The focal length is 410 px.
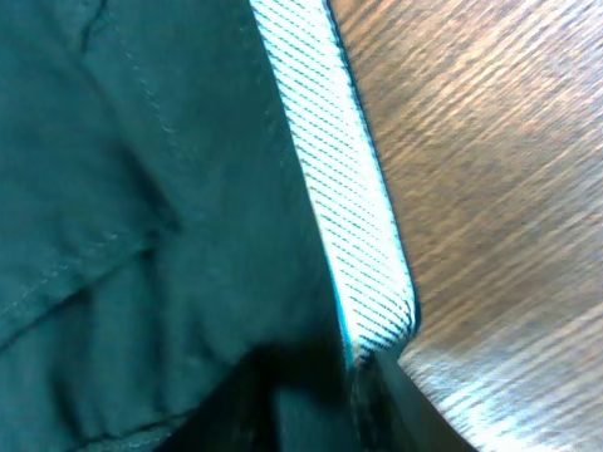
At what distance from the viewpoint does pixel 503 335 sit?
0.10m

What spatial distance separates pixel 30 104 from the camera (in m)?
0.10

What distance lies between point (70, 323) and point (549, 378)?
0.400 ft

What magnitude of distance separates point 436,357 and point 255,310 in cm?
4.8

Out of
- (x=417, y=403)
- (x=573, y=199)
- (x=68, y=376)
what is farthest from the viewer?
(x=68, y=376)

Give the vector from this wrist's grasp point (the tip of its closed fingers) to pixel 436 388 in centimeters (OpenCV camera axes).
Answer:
(3.2, 0.9, 0.9)

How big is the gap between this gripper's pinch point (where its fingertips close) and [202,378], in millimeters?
28

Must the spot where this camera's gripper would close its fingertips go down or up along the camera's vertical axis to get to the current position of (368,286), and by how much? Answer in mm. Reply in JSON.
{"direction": "up", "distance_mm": 21}

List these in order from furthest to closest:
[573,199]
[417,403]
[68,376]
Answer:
1. [68,376]
2. [573,199]
3. [417,403]

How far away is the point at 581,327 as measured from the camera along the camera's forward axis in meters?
0.09

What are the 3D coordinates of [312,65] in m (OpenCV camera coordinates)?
(0.002, -0.033, 0.085)

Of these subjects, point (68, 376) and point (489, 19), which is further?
point (68, 376)

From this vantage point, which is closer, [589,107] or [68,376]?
[589,107]

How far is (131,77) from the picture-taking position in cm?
9.4

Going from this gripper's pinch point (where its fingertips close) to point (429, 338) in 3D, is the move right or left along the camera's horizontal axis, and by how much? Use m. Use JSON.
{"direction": "right", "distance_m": 0.029}

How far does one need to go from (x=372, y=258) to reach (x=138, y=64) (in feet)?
0.22

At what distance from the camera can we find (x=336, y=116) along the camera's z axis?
86mm

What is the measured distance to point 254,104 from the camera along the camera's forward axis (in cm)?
8.8

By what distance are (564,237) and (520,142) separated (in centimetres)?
2.4

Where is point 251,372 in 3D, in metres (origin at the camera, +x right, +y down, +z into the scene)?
(-0.010, 0.031, 0.086)

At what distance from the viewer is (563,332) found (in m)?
0.09

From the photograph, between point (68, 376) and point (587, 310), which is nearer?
point (587, 310)

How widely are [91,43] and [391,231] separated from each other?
3.18 inches

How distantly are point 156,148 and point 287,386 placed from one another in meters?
0.06

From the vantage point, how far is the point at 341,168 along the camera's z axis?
0.09m

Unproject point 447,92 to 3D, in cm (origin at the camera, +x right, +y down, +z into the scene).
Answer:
(3.3, -3.0, 9.1)

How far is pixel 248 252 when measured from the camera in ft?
0.31
